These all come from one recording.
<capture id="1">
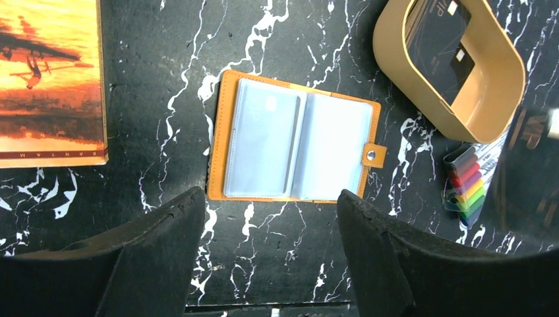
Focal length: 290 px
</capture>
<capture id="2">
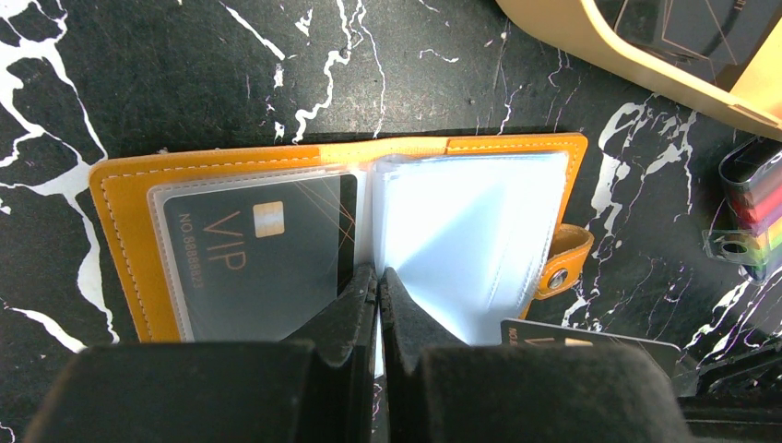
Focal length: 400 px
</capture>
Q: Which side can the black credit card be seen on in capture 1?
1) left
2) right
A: 2) right
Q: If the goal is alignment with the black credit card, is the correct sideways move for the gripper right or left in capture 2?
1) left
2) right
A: 1) left
